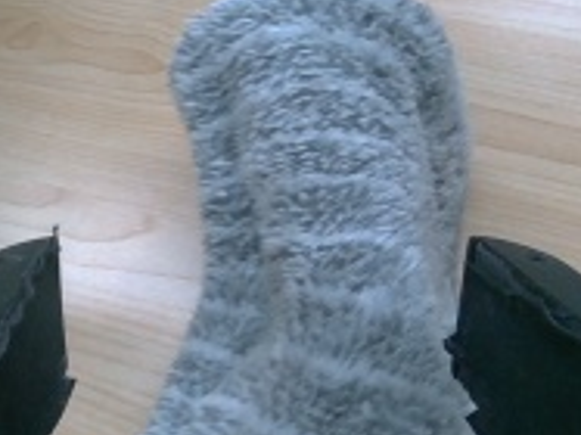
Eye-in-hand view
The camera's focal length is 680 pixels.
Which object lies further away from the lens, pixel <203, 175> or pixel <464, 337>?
Pixel <203, 175>, by depth.

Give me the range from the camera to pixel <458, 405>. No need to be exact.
Estimated at 12 cm.

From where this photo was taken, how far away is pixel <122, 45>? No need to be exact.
The camera is 24 cm from pixel <122, 45>.

